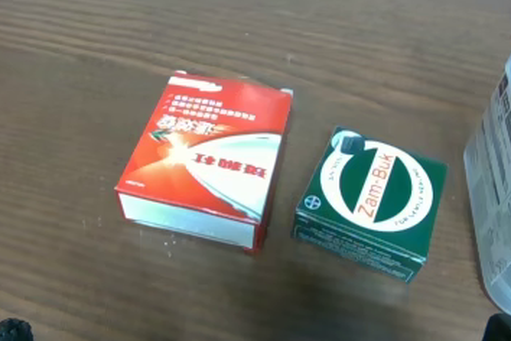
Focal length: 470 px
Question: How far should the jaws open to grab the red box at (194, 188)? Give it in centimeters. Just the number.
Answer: 6.9

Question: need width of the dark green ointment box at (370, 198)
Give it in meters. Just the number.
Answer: 0.061

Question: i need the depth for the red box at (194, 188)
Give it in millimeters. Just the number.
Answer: 222

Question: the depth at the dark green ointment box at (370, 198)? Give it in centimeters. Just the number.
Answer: 22.7

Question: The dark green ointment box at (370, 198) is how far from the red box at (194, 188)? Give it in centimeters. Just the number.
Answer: 8.5

